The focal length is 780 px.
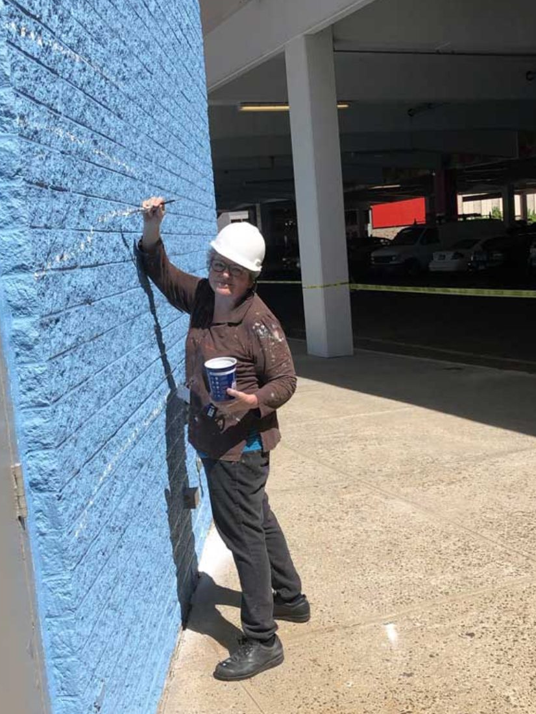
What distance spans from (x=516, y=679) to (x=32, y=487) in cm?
224

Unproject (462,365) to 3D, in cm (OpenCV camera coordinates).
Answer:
(267, 11, 1075)

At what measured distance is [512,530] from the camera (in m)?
4.75

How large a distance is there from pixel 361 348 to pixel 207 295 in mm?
9879

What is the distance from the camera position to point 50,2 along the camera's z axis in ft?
7.52

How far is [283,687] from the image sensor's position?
3274 millimetres

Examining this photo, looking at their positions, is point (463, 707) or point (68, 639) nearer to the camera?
point (68, 639)

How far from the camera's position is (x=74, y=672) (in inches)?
84.9

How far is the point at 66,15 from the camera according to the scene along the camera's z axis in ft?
7.96

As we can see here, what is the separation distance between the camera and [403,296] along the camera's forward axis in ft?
81.3

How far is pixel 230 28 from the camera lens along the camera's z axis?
13171mm

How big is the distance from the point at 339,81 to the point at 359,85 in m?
0.55

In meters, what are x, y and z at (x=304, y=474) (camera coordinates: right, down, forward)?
(0.29, 0.93, 6.11)

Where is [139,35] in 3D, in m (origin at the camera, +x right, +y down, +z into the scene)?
(-0.58, -1.46, 3.52)

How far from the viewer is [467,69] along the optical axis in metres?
16.3

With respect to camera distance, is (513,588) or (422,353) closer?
(513,588)

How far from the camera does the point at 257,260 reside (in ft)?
10.7

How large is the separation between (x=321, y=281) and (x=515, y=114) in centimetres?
1403

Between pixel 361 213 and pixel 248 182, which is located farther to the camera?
pixel 361 213

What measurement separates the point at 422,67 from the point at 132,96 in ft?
45.1

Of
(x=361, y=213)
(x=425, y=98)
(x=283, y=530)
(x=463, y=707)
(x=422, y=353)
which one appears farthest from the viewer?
(x=361, y=213)

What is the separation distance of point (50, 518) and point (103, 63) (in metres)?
1.70

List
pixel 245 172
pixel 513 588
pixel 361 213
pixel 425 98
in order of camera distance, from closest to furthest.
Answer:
pixel 513 588 → pixel 425 98 → pixel 245 172 → pixel 361 213
